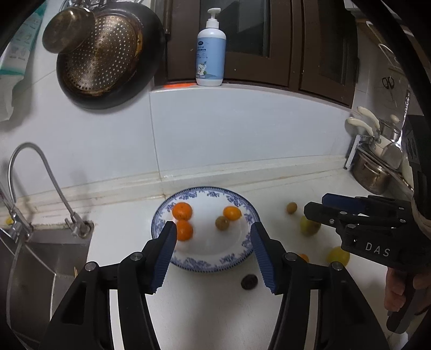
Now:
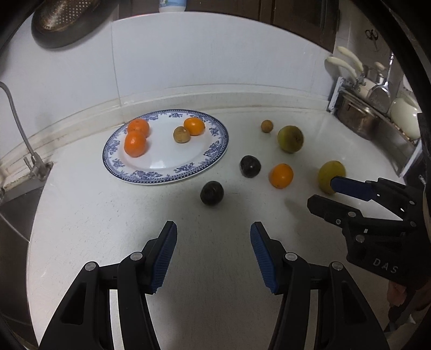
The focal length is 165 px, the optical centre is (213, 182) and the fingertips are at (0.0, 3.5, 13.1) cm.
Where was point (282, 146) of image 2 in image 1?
[303, 231]
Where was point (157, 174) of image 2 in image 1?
[206, 263]
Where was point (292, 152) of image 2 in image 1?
[311, 235]
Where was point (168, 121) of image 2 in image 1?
[207, 200]
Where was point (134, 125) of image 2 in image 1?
[178, 209]
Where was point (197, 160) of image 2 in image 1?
[236, 251]
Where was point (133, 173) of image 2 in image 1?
[186, 261]
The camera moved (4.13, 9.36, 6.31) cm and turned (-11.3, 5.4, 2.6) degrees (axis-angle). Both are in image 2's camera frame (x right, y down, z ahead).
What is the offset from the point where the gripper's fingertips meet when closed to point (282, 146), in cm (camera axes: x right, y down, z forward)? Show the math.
In image 1: (303, 231)
Lens distortion: too large to triangulate
Depth by eye ≈ 25.9 cm
Right of the camera ≈ 11.8 cm
Down from the camera ≈ -6.2 cm
From the fingertips = (right, down, depth) - fingertips = (11.8, -6.2, 25.9) - (0.0, 3.5, 13.1) = (11.8, -9.7, 12.8) cm
Between the fingers? no
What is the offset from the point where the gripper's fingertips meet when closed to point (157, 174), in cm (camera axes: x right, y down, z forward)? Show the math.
In image 1: (206, 263)
Lens distortion: too large to triangulate
Depth by eye ≈ 20.5 cm
Right of the camera ≈ -7.3 cm
Down from the camera ≈ -1.1 cm
From the fingertips = (right, down, depth) - fingertips = (-7.3, -1.1, 20.5) - (0.0, 3.5, 13.1) = (-7.3, -4.6, 7.4) cm
Between the fingers? no
